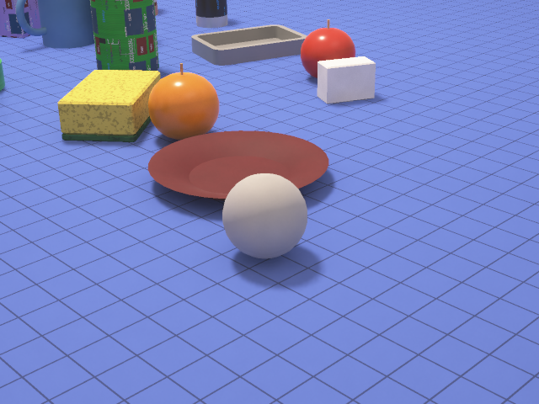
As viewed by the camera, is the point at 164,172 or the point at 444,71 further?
the point at 444,71

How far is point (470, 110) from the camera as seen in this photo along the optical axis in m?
0.823

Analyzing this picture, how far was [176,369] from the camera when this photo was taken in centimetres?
43.9

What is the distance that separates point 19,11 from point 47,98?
224mm

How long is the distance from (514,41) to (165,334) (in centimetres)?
77.2

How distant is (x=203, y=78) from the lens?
74.5 centimetres

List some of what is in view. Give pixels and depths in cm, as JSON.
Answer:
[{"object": "block", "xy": [346, 80], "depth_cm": 84.4}, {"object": "tray", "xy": [246, 39], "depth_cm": 108.5}]

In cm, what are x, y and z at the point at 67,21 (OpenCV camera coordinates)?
(-26.3, -23.5, 106.6)

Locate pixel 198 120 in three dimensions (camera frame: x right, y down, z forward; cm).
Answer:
(-6.3, -7.2, 73.0)

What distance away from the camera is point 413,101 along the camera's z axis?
0.853 metres

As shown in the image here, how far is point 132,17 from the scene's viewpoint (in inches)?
35.72

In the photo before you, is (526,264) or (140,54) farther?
(140,54)

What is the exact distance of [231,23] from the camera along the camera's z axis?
1.203 meters

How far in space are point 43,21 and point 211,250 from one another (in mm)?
636

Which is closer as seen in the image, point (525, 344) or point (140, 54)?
point (525, 344)

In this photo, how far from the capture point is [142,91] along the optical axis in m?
0.776

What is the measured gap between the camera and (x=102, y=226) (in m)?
0.598

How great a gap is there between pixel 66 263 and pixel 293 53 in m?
0.557
